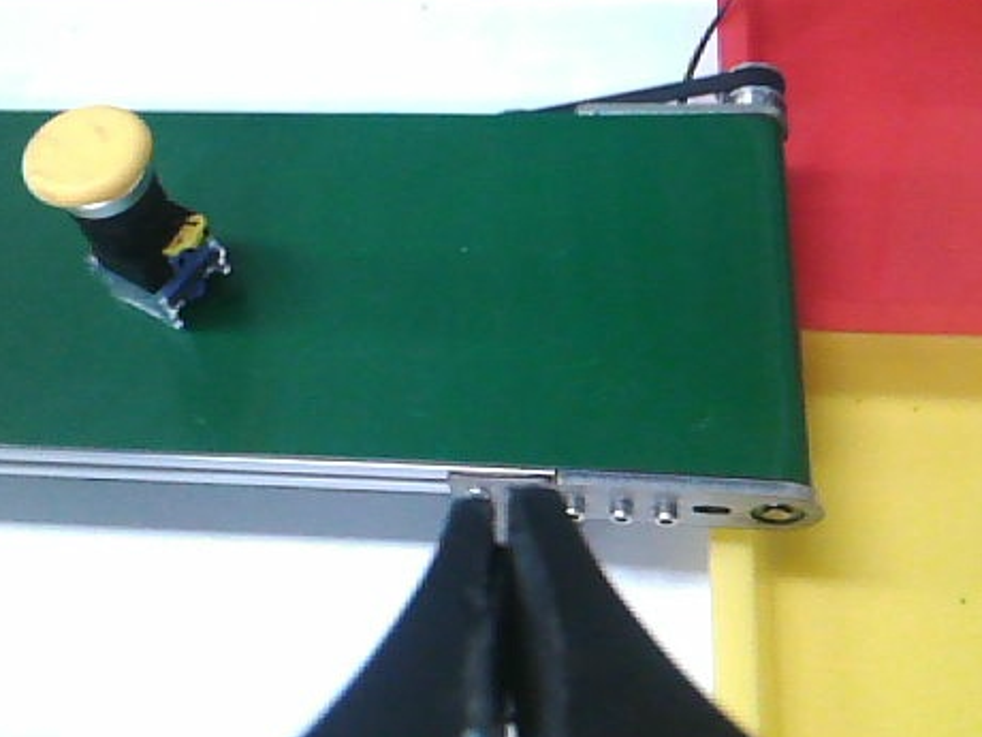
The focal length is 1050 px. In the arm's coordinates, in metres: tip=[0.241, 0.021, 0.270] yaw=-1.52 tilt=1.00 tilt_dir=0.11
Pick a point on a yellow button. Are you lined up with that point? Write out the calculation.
Yellow button: pixel (88, 154)
Going straight down, the gripper lands: below the image
Error right in the image ~ -0.134 m
Error up in the image ~ 0.175 m
Image right, in the arm's axes = (cos(yaw), sin(yaw)) = (cos(-1.52), sin(-1.52)) = (0.051, -0.999)
Image up, in the arm's axes = (-sin(yaw), cos(yaw)) = (0.999, 0.051)
Move = error right * image right + error up * image up = -0.134 * (0.051, -0.999) + 0.175 * (0.999, 0.051) = (0.168, 0.143) m
Goal = tip + move = (0.241, 0.021) + (0.168, 0.143) = (0.409, 0.164) m
Distance to move = sqrt(0.168**2 + 0.143**2) = 0.221 m
Lined up (within 0.02 m)? 0.221 >= 0.02, so no
